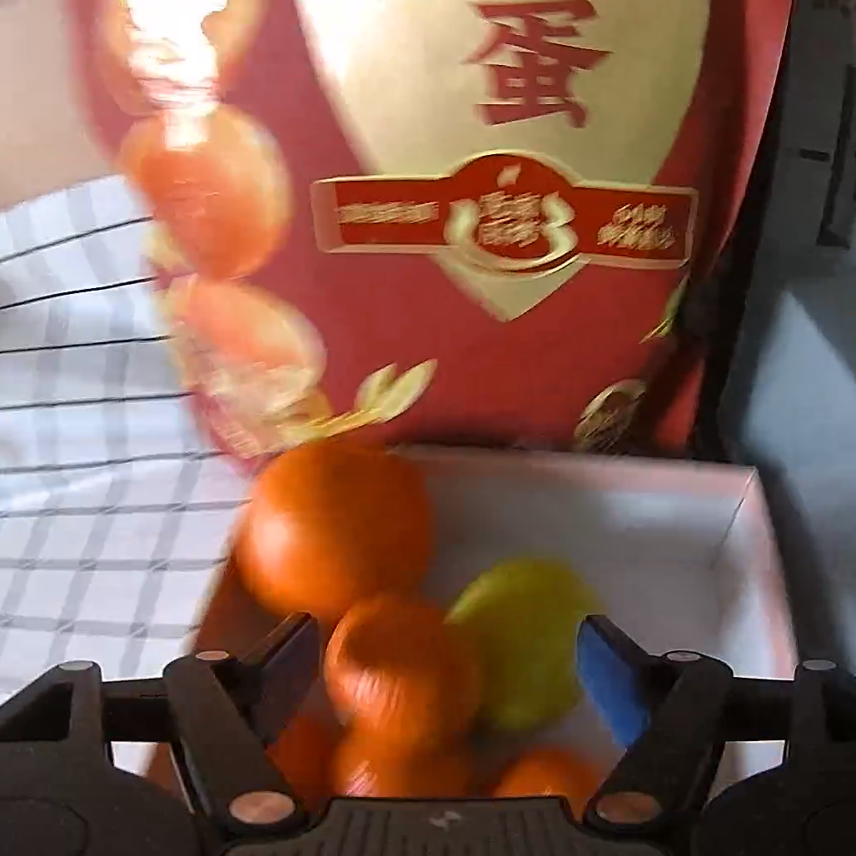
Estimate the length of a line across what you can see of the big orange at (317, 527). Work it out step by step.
Real size ≈ 6.6 cm
Opposite edges: (247, 506), (428, 561)
Size in pixels = √((428 - 247)² + (561 - 506)²) = 189 px
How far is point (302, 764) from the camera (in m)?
0.188
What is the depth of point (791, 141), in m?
0.189
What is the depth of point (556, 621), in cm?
19.9
